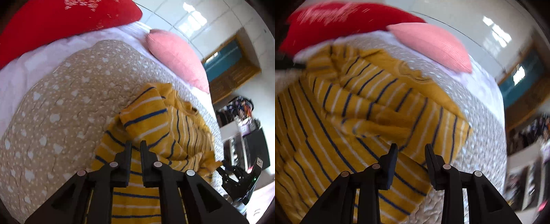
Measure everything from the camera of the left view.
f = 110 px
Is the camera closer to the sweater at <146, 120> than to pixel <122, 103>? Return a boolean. true
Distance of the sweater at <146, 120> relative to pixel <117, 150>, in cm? 6.7
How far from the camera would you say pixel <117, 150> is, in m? 0.165
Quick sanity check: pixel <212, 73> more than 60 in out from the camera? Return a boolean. true
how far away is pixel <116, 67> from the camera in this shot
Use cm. 26.5
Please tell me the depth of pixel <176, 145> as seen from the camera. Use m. 0.204
